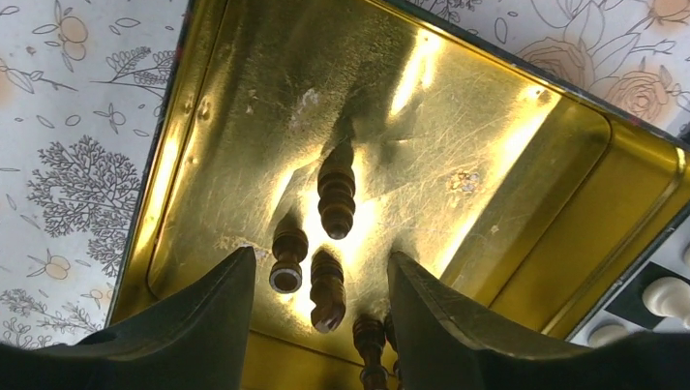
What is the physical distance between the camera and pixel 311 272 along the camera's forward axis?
7.95 inches

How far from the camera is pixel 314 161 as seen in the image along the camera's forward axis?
0.181m

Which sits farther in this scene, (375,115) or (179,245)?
(179,245)

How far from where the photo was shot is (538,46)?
170 millimetres

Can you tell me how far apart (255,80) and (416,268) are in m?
0.099

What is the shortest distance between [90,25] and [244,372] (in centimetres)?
16.3

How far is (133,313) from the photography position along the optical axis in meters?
0.178

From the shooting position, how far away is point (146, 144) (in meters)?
0.180

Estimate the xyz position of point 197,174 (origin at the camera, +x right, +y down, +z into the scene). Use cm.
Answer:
(-6.5, -0.9, 18.1)

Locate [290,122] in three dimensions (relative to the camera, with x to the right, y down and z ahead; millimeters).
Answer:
(-23, -30, 174)

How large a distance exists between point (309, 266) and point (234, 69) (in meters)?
0.096

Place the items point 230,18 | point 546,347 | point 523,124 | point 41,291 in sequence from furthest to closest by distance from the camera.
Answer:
point 41,291
point 523,124
point 230,18
point 546,347

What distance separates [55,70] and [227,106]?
2.84 inches

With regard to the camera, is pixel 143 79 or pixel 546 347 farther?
pixel 143 79

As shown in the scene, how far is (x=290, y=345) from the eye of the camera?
8.81 inches

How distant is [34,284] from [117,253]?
0.052 m

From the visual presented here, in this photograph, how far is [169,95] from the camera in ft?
0.391

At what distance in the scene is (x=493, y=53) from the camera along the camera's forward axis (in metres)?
0.119

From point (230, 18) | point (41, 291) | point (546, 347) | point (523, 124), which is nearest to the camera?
point (546, 347)

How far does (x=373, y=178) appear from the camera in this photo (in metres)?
0.185

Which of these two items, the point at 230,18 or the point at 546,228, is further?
the point at 546,228

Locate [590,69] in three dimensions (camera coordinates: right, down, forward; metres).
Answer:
(0.100, -0.051, 0.174)

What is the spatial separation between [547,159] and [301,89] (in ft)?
0.363
